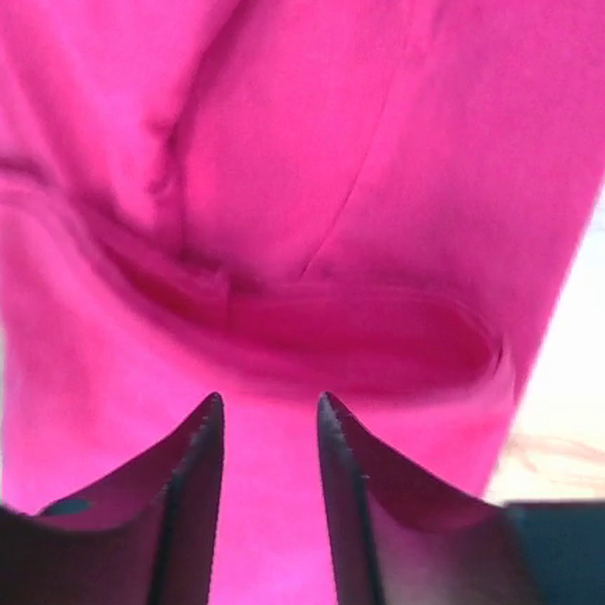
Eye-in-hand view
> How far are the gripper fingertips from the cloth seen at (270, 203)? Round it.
8 cm
